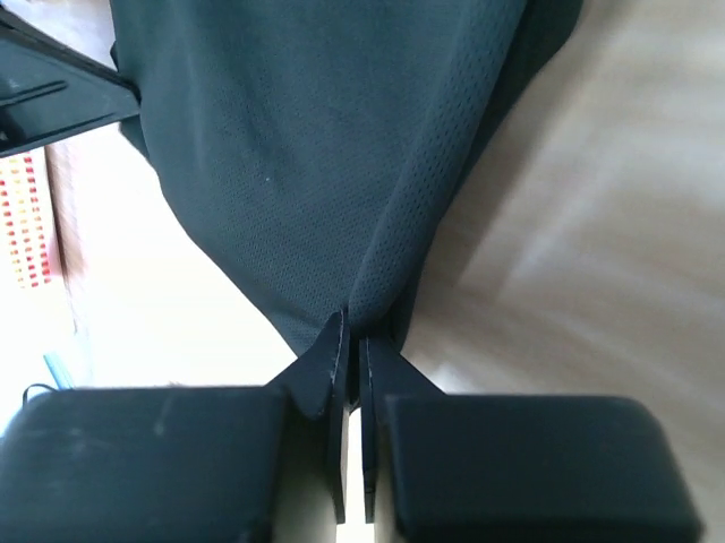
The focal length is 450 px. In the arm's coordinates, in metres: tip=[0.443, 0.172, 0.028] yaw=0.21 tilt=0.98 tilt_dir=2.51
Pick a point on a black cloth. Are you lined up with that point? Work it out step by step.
Black cloth: at (313, 132)
Going straight down, the gripper lands at: (382, 316)
Offset right in the image ≈ -0.028 m
Offset up in the image ≈ 0.064 m
Image right, in the arm's axes = (cos(yaw), sin(yaw)) = (cos(0.21), sin(0.21)) = (0.978, 0.208)
Image up, in the arm's axes = (-sin(yaw), cos(yaw)) = (-0.208, 0.978)
Move = offset right × image right + offset up × image up = -0.028 × (0.978, 0.208) + 0.064 × (-0.208, 0.978) = (-0.041, 0.057) m
Target = tip + move = (0.443, 0.172) + (-0.041, 0.057) = (0.402, 0.229) m
Length of the move = √((-0.041)² + 0.057²) = 0.070 m
Lined up (within 0.02 m)? 0.070 ≥ 0.02, so no
